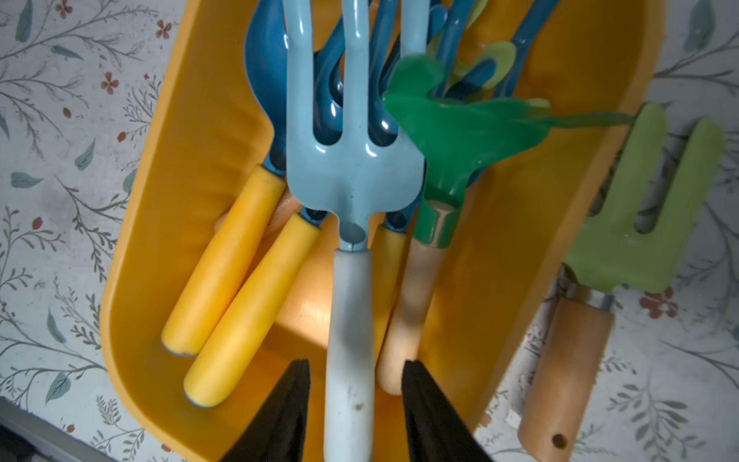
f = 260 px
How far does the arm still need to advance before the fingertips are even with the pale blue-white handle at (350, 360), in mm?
18
